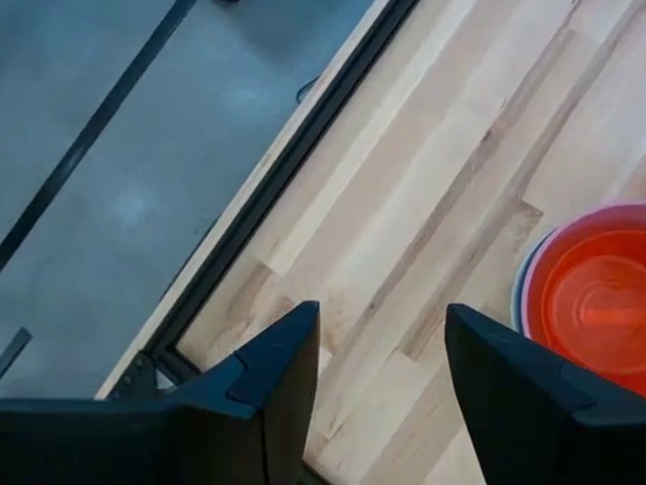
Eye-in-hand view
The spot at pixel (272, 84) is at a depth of 141.5 cm.
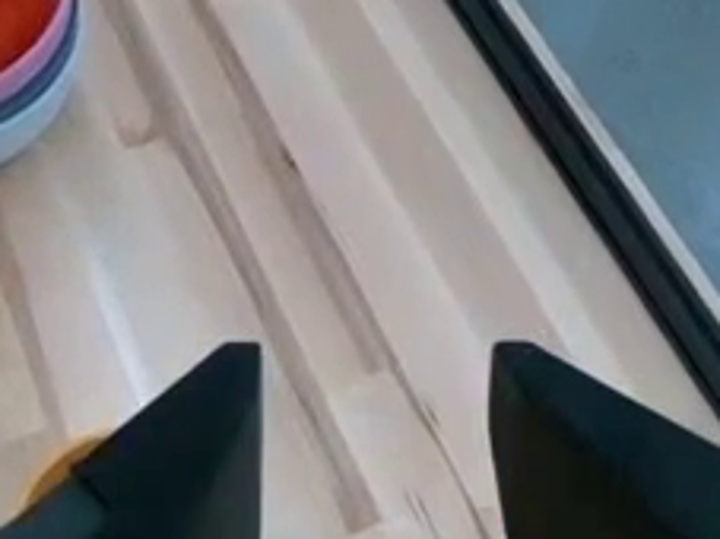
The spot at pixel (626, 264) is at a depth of 58.6 cm.
